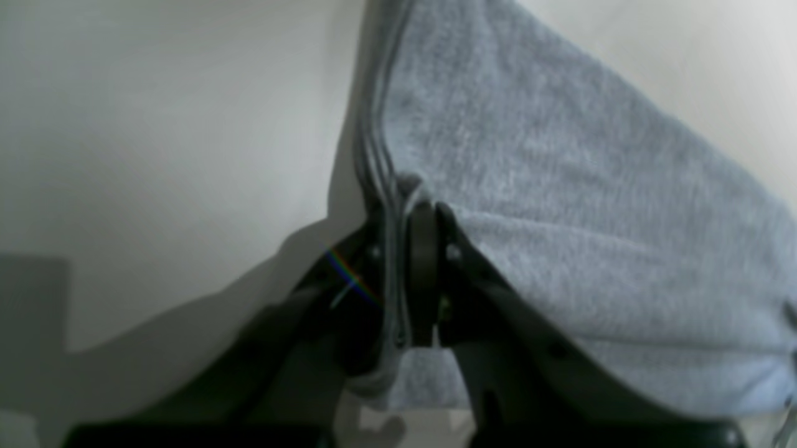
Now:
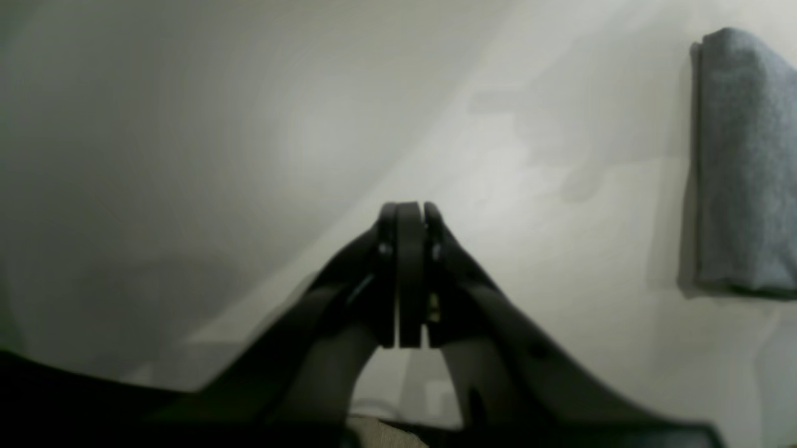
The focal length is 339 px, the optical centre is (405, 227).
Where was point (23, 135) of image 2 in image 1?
out of view
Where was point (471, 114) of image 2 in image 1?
hidden
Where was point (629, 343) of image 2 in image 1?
out of view
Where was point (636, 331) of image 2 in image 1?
out of view
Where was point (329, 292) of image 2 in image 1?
on the gripper
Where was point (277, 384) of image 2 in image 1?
on the gripper
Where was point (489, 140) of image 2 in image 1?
hidden
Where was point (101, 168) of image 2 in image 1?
out of view
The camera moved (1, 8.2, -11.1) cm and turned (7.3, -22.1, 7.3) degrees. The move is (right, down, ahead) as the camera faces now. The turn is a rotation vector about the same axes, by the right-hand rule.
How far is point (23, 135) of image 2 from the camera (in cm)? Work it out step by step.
In image 1: out of view, so can't triangulate
Estimated depth ≈ 21.5 cm
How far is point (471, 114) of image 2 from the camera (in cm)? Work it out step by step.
In image 1: hidden, so can't triangulate
Estimated depth ≈ 22.6 cm
